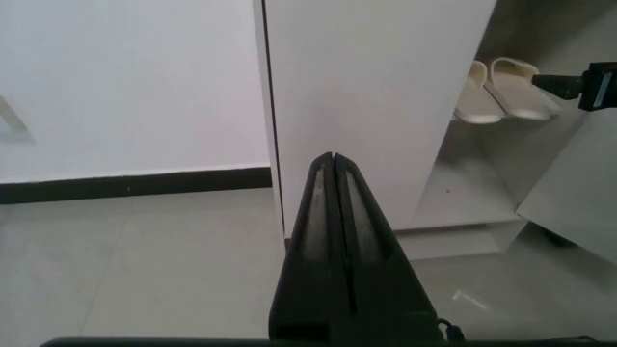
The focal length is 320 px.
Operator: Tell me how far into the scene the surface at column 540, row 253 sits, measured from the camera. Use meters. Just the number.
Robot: 0.549
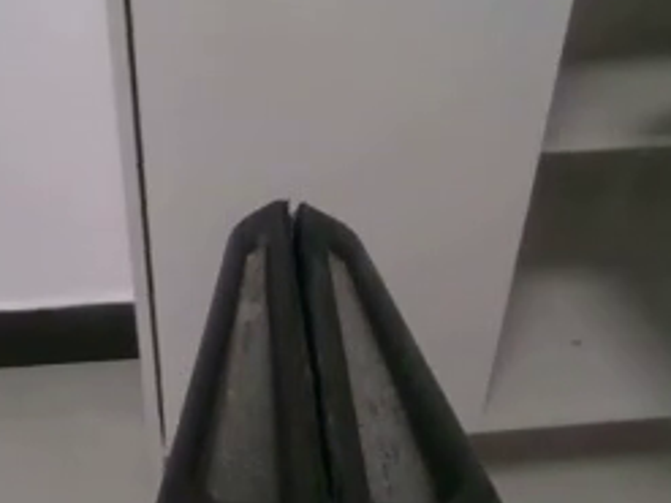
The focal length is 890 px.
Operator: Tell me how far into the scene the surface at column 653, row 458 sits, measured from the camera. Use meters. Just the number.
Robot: 0.644
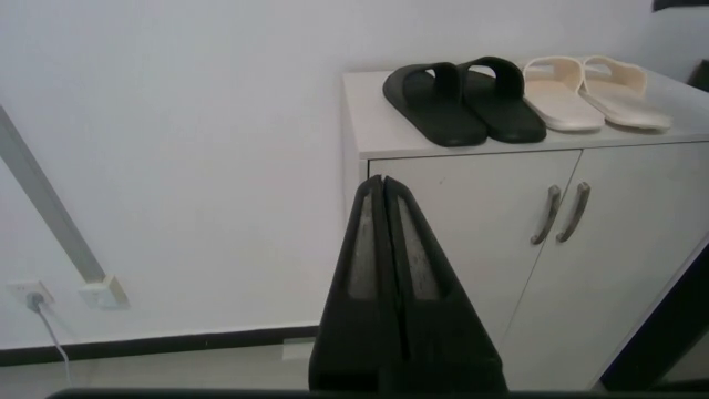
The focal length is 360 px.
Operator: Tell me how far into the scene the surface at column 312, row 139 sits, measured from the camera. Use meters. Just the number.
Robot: 0.504
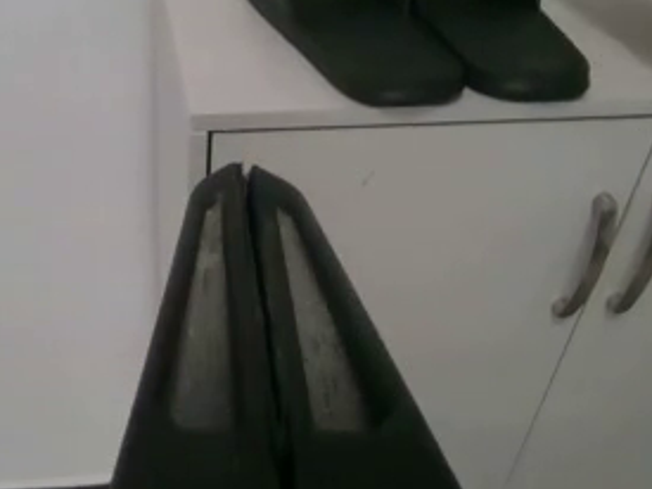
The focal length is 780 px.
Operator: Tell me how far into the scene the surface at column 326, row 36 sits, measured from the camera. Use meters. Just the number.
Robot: 0.313
